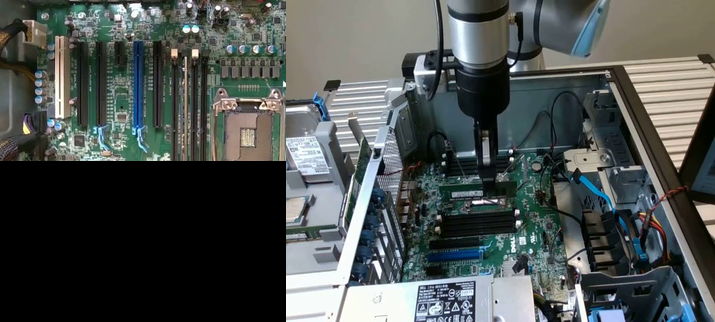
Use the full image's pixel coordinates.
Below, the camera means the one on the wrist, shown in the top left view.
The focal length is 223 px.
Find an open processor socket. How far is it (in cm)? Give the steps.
Position in the image: (247, 137)
Opposite edges: (211, 137), (285, 139)
Size in pixels = √((285 − 211)² + (139 − 137)²) = 74 px
True size ≈ 7.7 cm
Distance = focal length × true size / size in pixels = 223 × 7.7 / 74 = 23.2 cm
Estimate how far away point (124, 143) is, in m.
0.242
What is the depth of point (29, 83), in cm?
24.0
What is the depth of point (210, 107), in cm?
23.6
